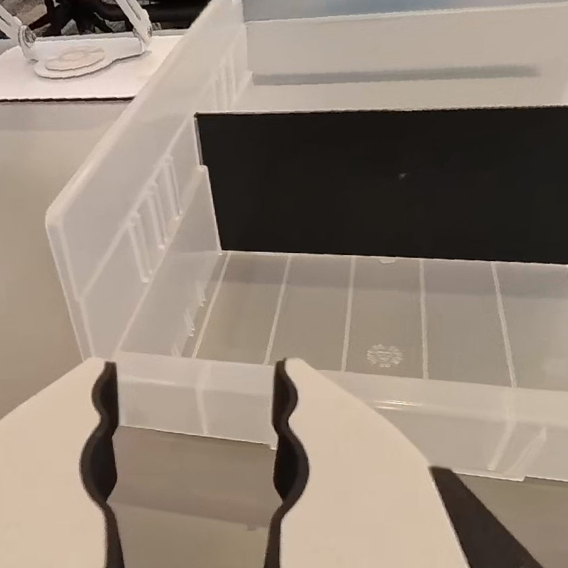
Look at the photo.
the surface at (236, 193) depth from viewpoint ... 11.8 inches.
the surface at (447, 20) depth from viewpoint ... 15.0 inches.
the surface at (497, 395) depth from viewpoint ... 6.6 inches.
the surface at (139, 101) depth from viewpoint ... 8.8 inches.
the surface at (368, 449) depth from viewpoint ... 3.7 inches.
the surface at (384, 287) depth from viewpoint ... 11.5 inches.
